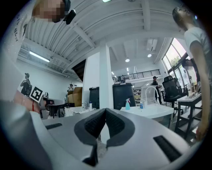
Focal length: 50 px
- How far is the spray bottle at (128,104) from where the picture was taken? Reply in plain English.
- From the lens, the spray bottle at (128,104) is about 0.81 meters away.
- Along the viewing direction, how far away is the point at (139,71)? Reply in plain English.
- The distance between the camera and the point at (139,71) comes out to 5.23 meters.
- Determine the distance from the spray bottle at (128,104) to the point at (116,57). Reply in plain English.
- Straight-line distance, the spray bottle at (128,104) to the point at (116,57): 5.82 meters.
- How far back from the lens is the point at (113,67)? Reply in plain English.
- The point at (113,67) sits 6.45 meters from the camera.
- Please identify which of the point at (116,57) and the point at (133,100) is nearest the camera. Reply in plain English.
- In the comparison between the point at (116,57) and the point at (133,100), the closer to the camera is the point at (133,100).
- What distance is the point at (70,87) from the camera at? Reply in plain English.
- From where the picture was taken, the point at (70,87) is about 3.24 meters away.
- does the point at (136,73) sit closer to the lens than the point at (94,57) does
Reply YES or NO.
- NO
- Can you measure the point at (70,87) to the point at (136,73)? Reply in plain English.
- The point at (136,73) lies at a distance from the point at (70,87) of about 6.65 meters.
